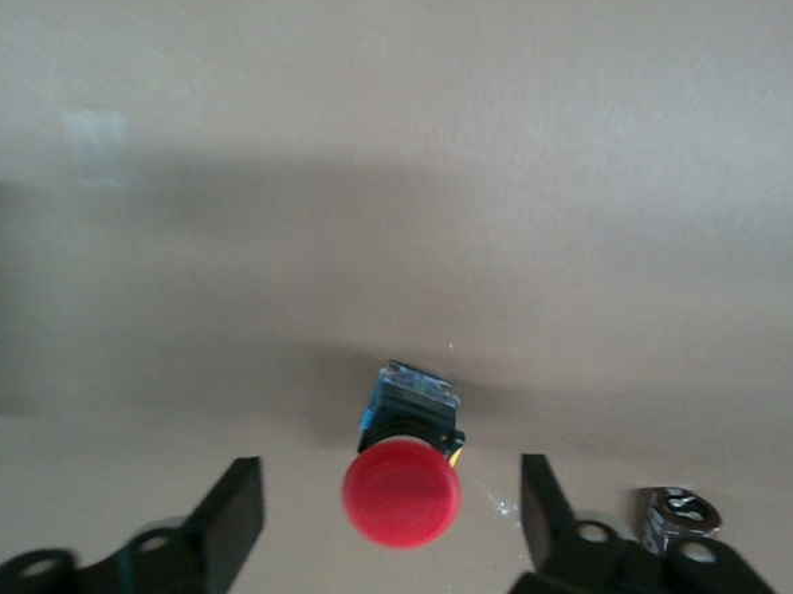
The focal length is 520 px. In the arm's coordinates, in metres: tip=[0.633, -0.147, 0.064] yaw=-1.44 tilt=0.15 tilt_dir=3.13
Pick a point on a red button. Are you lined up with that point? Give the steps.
Red button: at (401, 487)
Where the gripper would land: (393, 467)
Gap right in the image ≈ 0.002 m
Gap up in the image ≈ -0.006 m
Image right, in the arm's axes = (cos(yaw), sin(yaw)) = (cos(-1.44), sin(-1.44)) = (0.130, -0.991)
Image up, in the arm's axes = (-sin(yaw), cos(yaw)) = (0.991, 0.130)
Move = gap right · image right + gap up · image up = 0.002 · (0.130, -0.991) + (-0.006) · (0.991, 0.130) = (-0.006, -0.003) m
Target = tip + move = (0.633, -0.147) + (-0.006, -0.003) = (0.627, -0.150) m
Length of the move = √((-0.006)² + (-0.003)²) = 0.007 m
Lined up (within 0.02 m)? 0.007 < 0.02, so yes
